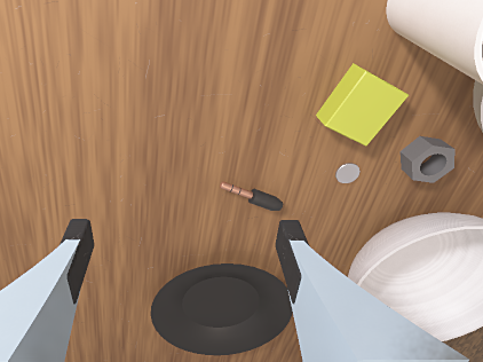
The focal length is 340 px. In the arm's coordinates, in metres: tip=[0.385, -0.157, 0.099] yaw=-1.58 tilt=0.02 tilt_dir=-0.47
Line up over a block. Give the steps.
Block: pixel (361, 105)
Where the gripper would land: (184, 113)
Error right in the picture ~ 0.124 m
Error up in the picture ~ 0.015 m
Picture right, in the arm's axes = (cos(yaw), sin(yaw)) = (cos(-1.58), sin(-1.58)) = (-0.009, -1.000)
Picture up, in the arm's axes = (-sin(yaw), cos(yaw)) = (1.000, -0.009)
Move = error right * picture right + error up * picture up = 0.124 * (-0.009, -1.000) + 0.015 * (1.000, -0.009) = (0.014, -0.124) m
New position = tip + move = (0.385, -0.157) + (0.014, -0.124) = (0.399, -0.281) m
Distance to move = sqrt(0.014**2 + (-0.124)**2) = 0.125 m
Lined up before the move (within 0.02 m)? 0.125 >= 0.02, so no
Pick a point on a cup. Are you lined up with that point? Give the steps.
Cup: pixel (464, 6)
Where the gripper would land: (184, 113)
Error right in the picture ~ 0.126 m
Error up in the picture ~ 0.086 m
Picture right, in the arm's axes = (cos(yaw), sin(yaw)) = (cos(-1.58), sin(-1.58)) = (-0.009, -1.000)
Picture up, in the arm's axes = (-sin(yaw), cos(yaw)) = (1.000, -0.009)
Move = error right * picture right + error up * picture up = 0.126 * (-0.009, -1.000) + 0.086 * (1.000, -0.009) = (0.085, -0.127) m
New position = tip + move = (0.385, -0.157) + (0.085, -0.127) = (0.470, -0.284) m
Distance to move = sqrt(0.085**2 + (-0.127)**2) = 0.153 m
Lined up (within 0.02 m)? 0.153 >= 0.02, so no
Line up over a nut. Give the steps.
Nut: pixel (433, 164)
Where the gripper would land: (184, 113)
Error right in the picture ~ 0.205 m
Error up in the picture ~ -0.041 m
Picture right, in the arm's axes = (cos(yaw), sin(yaw)) = (cos(-1.58), sin(-1.58)) = (-0.009, -1.000)
Picture up, in the arm's axes = (-sin(yaw), cos(yaw)) = (1.000, -0.009)
Move = error right * picture right + error up * picture up = 0.205 * (-0.009, -1.000) + (-0.041) * (1.000, -0.009) = (-0.043, -0.205) m
New position = tip + move = (0.385, -0.157) + (-0.043, -0.205) = (0.342, -0.362) m
Distance to move = sqrt((-0.043)**2 + (-0.205)**2) = 0.209 m
Lined up before the move (within 0.02 m)? 0.209 >= 0.02, so no
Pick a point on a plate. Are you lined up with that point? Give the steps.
Plate: pixel (221, 309)
Where the gripper would land: (184, 113)
Error right in the picture ~ 0.042 m
Error up in the picture ~ -0.229 m
Picture right, in the arm's axes = (cos(yaw), sin(yaw)) = (cos(-1.58), sin(-1.58)) = (-0.009, -1.000)
Picture up, in the arm's axes = (-sin(yaw), cos(yaw)) = (1.000, -0.009)
Move = error right * picture right + error up * picture up = 0.042 * (-0.009, -1.000) + (-0.229) * (1.000, -0.009) = (-0.229, -0.040) m
New position = tip + move = (0.385, -0.157) + (-0.229, -0.040) = (0.156, -0.197) m
Distance to move = sqrt((-0.229)**2 + (-0.040)**2) = 0.232 m
Lined up (within 0.02 m)? 0.232 >= 0.02, so no
